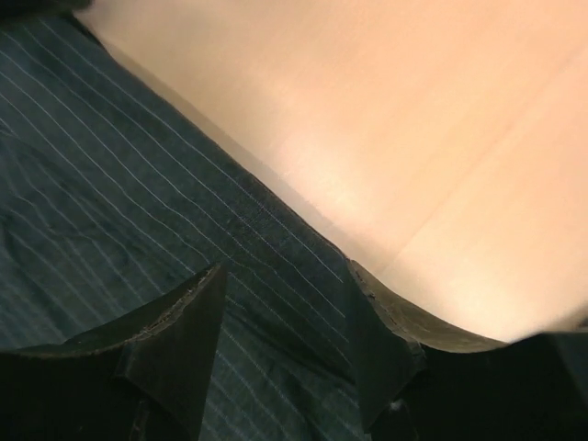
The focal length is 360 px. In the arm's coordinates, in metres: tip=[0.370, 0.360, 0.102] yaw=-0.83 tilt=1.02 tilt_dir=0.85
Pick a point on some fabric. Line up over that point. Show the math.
Fabric: pixel (121, 201)
Where the gripper would land: (303, 270)
Gap right in the picture ~ -0.110 m
Gap up in the picture ~ 0.043 m
Picture right, in the arm's axes = (cos(yaw), sin(yaw)) = (cos(-0.83), sin(-0.83)) = (0.675, -0.738)
Picture up, in the arm's axes = (-sin(yaw), cos(yaw)) = (0.738, 0.675)
Move = gap right * picture right + gap up * picture up = -0.110 * (0.675, -0.738) + 0.043 * (0.738, 0.675) = (-0.043, 0.110) m
New position = tip + move = (0.370, 0.360) + (-0.043, 0.110) = (0.327, 0.470) m
Distance to move = sqrt((-0.043)**2 + 0.110**2) = 0.118 m
Lined up to begin with (within 0.02 m)? 0.118 >= 0.02, so no
